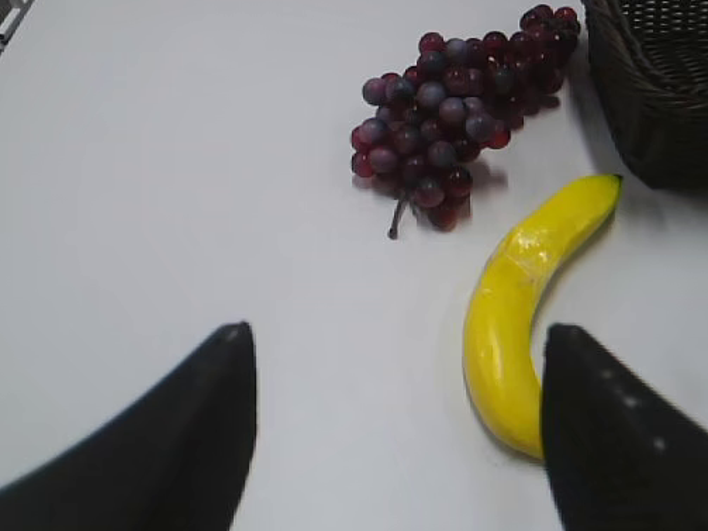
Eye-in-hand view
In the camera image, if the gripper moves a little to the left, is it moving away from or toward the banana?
Away from
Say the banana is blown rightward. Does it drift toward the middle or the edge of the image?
The edge
